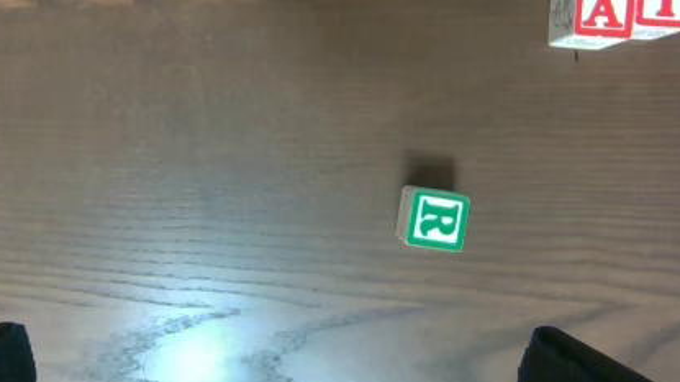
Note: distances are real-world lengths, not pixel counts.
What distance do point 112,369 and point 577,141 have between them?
0.306 m

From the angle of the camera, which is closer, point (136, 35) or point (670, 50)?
point (136, 35)

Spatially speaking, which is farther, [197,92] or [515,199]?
[515,199]

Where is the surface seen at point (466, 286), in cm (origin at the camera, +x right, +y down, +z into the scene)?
(7.2, 5.5, 32.5)

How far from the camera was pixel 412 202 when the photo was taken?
0.952 ft

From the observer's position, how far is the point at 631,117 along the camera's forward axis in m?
0.325

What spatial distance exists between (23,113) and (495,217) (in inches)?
11.25

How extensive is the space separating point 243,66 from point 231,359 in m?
0.174

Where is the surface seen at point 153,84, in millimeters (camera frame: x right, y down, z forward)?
(-110, -63, 300)

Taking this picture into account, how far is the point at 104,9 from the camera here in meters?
0.294

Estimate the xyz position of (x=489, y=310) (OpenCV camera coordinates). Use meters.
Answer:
(0.085, 0.069, 0.328)

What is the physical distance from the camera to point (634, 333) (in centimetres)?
33.6

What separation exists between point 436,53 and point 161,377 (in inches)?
9.92

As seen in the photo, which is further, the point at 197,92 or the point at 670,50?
the point at 670,50

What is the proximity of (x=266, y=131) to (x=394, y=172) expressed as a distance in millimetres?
78

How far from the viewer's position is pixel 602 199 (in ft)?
1.074

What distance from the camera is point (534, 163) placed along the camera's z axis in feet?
1.058

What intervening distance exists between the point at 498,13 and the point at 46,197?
28.7 centimetres

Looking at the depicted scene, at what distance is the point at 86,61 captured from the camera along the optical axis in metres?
0.296

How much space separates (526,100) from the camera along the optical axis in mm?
319

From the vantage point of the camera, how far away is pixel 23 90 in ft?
0.965
